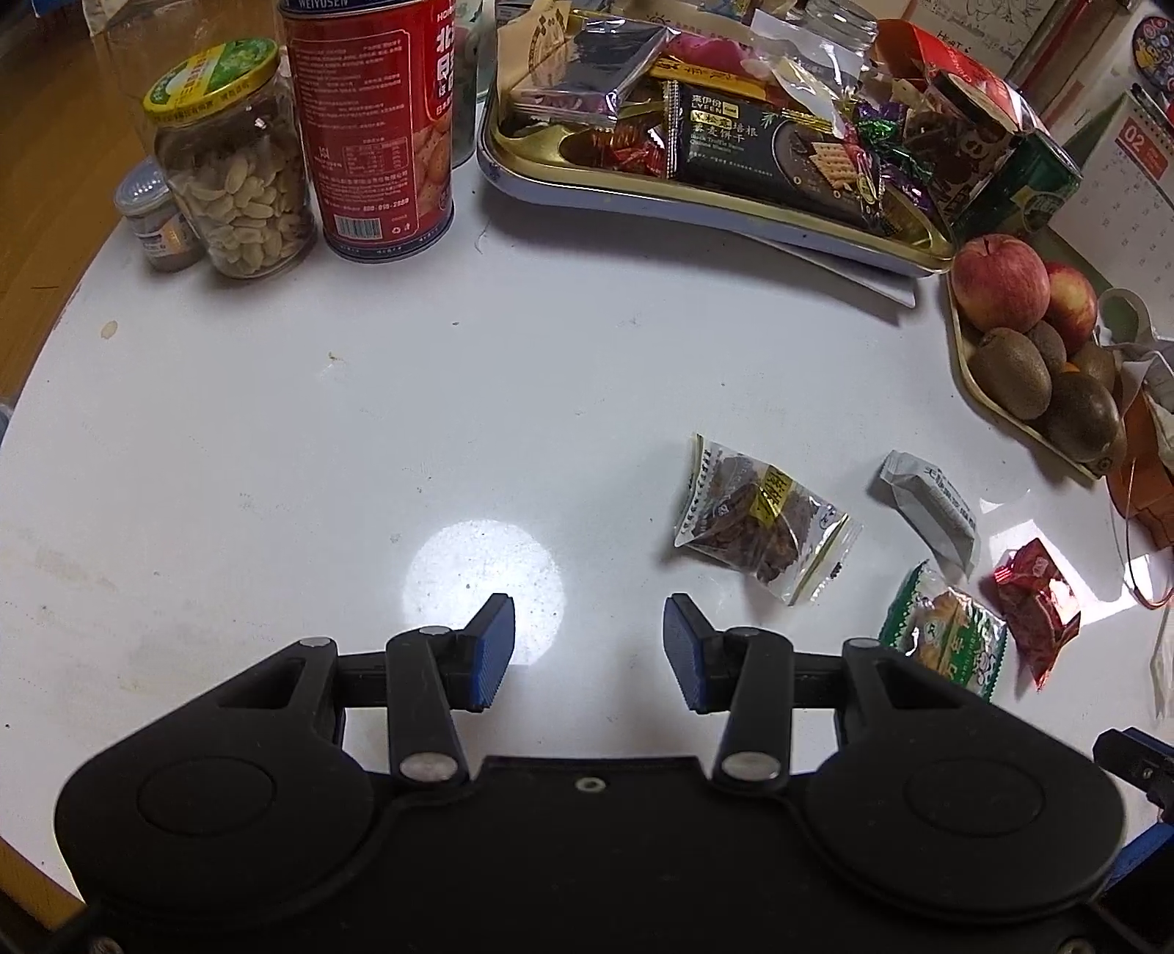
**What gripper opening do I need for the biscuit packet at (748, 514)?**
In reality, the biscuit packet at (748, 514) is 4.0 cm wide.

